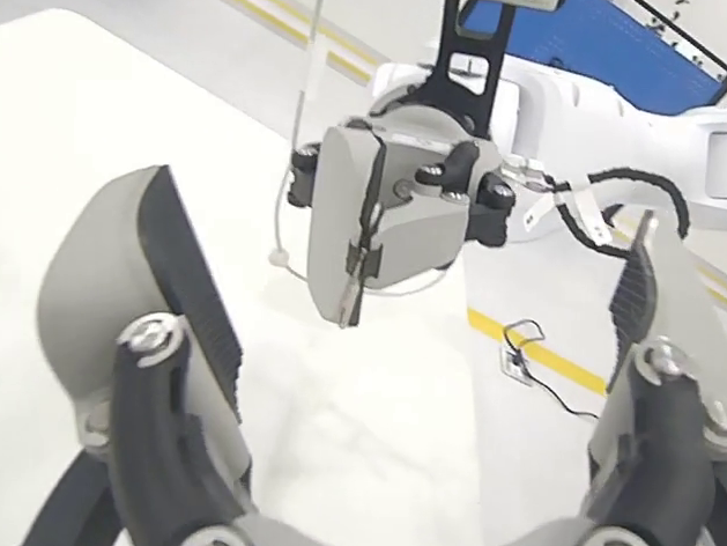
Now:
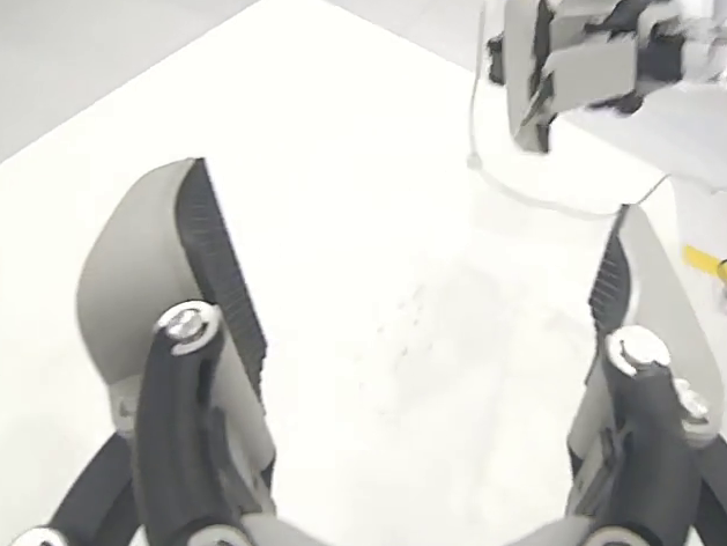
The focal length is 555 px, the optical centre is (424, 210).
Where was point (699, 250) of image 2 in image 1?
[485, 315]
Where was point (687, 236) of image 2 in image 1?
[473, 301]
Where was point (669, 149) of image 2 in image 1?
hidden
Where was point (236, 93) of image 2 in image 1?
out of view
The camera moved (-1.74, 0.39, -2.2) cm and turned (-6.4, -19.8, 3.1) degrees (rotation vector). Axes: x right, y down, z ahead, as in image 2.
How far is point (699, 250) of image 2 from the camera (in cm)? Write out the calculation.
Same point in image 1: (485, 315)
Lens distortion: small
With the camera's turn undone = (485, 315) rotated by (6.4, 19.8, -3.1) degrees = (698, 250)
Disparity in x = 698 - 699 = -1 px, too small to triangulate
Depth by eye: about 180.7 cm
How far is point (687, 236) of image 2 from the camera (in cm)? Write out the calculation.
Same point in image 1: (473, 301)
Lens distortion: small
With the camera's turn undone = (473, 301) rotated by (6.4, 19.8, -3.1) degrees = (683, 235)
Disparity in x = 683 - 687 = -4 px, too small to triangulate
Depth by eye: about 184.4 cm
